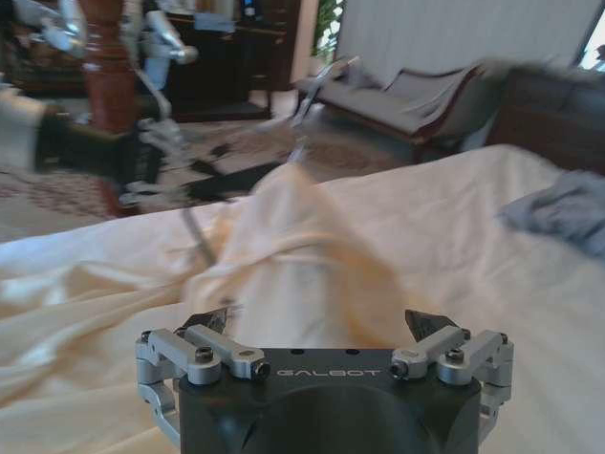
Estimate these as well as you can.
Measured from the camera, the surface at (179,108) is 3.06m away.
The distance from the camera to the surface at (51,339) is 0.35m.
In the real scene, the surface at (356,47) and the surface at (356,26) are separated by 0.20m, point to point.
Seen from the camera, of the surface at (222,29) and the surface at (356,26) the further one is the surface at (356,26).
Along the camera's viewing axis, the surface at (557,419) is 0.41m out.
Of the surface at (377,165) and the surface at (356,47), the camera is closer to the surface at (377,165).
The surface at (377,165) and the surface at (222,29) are 1.60m apart.
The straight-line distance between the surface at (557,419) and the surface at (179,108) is 3.17m.
